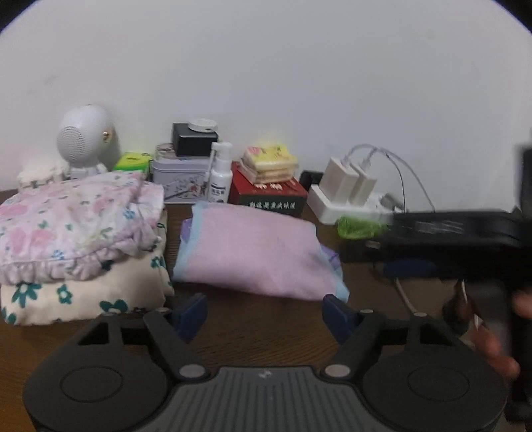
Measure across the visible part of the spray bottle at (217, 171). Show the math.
Physical span ≈ 2.8 cm
Edge pixels: (208, 170), (232, 173)
Span in pixels = √((232 − 208)² + (173 − 170)²) = 24 px
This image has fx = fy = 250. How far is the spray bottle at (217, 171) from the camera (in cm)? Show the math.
Distance from the camera = focal length × physical span ÷ span in pixels = 250 × 2.8 ÷ 24 = 29.2 cm
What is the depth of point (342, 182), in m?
0.339
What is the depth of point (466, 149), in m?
0.448
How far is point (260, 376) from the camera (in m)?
0.060
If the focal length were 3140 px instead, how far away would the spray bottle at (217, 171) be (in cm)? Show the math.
Distance from the camera = focal length × physical span ÷ span in pixels = 3140 × 2.8 ÷ 24 = 366.3 cm
